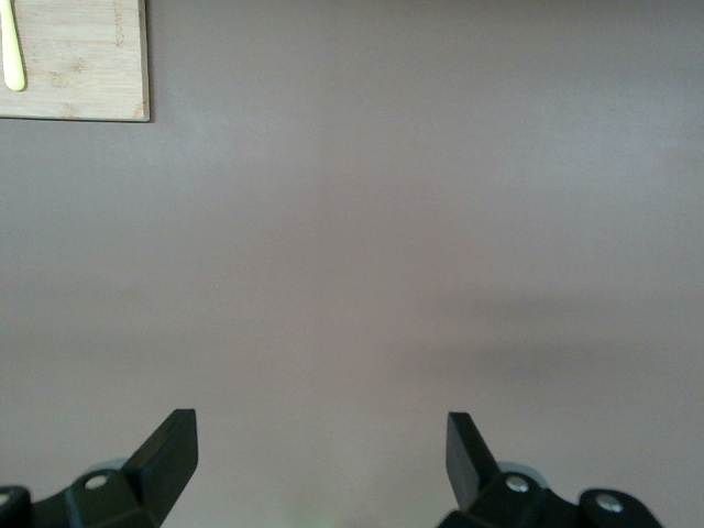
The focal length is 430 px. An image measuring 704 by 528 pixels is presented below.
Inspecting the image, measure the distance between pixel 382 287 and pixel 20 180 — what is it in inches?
20.36

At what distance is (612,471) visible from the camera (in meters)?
0.652

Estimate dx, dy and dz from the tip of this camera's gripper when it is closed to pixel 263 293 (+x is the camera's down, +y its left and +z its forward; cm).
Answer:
(-2.1, 11.8, 43.9)

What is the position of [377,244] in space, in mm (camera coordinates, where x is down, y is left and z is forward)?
(-29, -32, 591)

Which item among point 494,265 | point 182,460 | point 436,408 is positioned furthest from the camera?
point 436,408

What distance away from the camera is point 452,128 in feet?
1.848

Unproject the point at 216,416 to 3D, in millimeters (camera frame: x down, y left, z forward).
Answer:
(226, 208, 637)

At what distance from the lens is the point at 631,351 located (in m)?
0.618

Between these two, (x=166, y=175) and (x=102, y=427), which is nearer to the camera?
(x=166, y=175)

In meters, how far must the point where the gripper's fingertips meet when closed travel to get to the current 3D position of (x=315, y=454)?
0.538

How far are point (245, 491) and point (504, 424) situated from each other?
0.411m

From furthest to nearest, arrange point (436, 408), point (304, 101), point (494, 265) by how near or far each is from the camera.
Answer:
point (436, 408) > point (494, 265) > point (304, 101)

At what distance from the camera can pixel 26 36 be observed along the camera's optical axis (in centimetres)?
52.8

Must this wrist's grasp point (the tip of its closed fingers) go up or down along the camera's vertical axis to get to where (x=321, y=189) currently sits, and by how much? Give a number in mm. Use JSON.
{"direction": "up", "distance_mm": 163}

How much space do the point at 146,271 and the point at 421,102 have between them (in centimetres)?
44.3

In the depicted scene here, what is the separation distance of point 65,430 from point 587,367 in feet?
2.591

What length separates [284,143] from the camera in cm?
56.7

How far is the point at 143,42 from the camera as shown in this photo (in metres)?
0.537

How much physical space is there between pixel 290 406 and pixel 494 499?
0.571m

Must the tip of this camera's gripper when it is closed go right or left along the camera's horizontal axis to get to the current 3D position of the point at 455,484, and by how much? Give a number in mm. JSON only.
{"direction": "right", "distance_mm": 43}

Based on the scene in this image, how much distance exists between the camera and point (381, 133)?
1.852ft

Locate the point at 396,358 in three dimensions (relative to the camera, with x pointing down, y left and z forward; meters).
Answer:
(0.134, -0.061, 0.620)

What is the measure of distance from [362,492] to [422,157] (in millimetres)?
512

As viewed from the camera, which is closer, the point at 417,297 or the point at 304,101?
the point at 304,101

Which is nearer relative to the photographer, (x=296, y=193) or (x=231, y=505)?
(x=296, y=193)

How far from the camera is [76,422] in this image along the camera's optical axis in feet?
2.094

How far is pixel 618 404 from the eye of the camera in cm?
63.2
